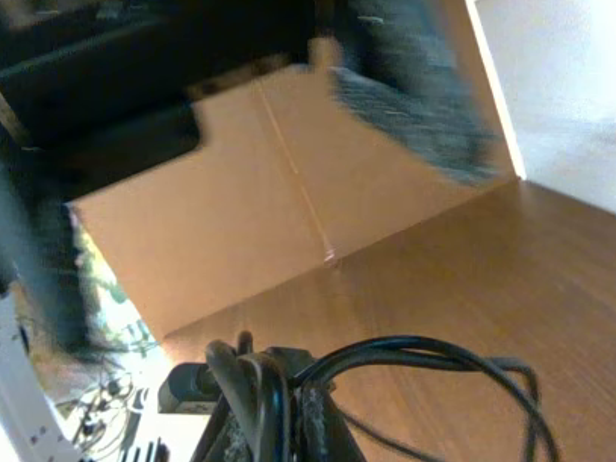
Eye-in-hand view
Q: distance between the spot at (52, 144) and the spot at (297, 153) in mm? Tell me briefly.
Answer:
The Euclidean distance from the spot at (52, 144) to the spot at (297, 153) measures 797 millimetres.
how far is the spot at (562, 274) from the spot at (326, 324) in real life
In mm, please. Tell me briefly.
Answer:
distance from the spot at (326, 324) to the spot at (562, 274) is roughly 353 millimetres
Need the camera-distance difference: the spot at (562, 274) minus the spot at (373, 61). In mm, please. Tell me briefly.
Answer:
With the spot at (373, 61) set to zero depth, the spot at (562, 274) sits at 531 millimetres.
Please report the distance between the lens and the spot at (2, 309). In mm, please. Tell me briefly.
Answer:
Measured from the camera, the spot at (2, 309) is 360 millimetres away.
